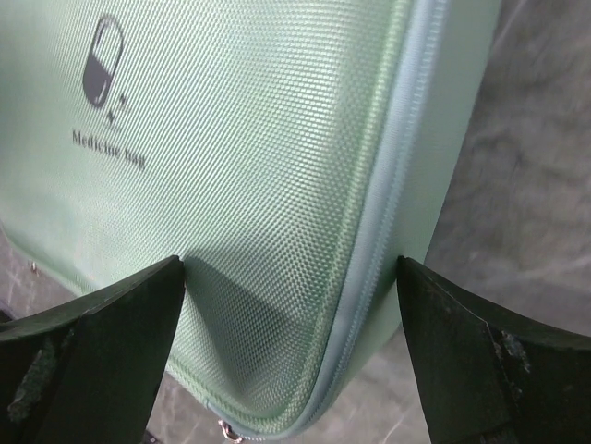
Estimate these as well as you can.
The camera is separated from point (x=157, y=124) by 13.6 cm.
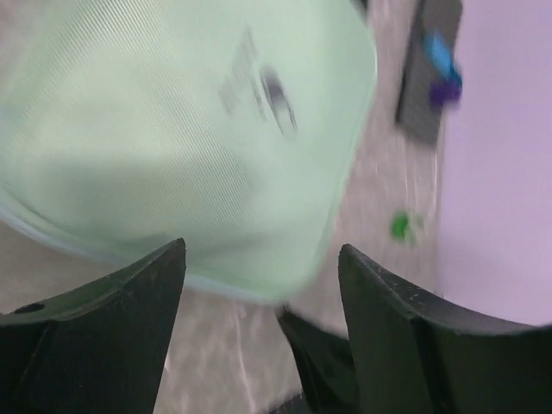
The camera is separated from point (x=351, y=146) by 29.4 cm.
